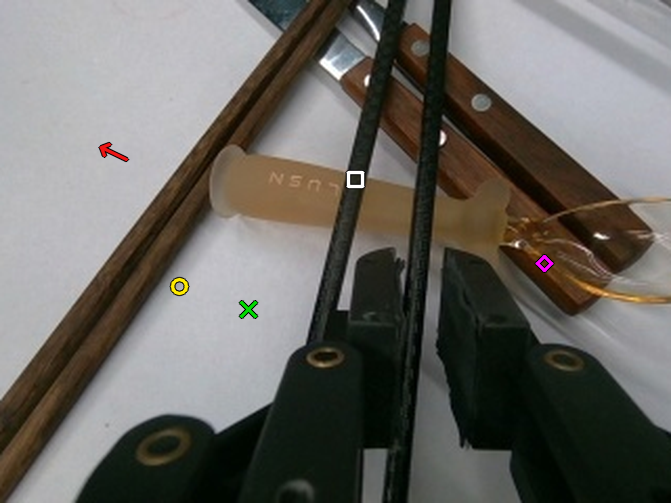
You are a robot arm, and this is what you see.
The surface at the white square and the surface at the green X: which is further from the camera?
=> surface at the green X
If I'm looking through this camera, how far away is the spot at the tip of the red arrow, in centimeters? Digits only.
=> 15.4
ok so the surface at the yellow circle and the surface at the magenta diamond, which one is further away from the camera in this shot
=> surface at the yellow circle
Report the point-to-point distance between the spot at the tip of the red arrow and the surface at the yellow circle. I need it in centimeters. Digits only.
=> 5.6
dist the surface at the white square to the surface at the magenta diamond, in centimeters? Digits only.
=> 5.7
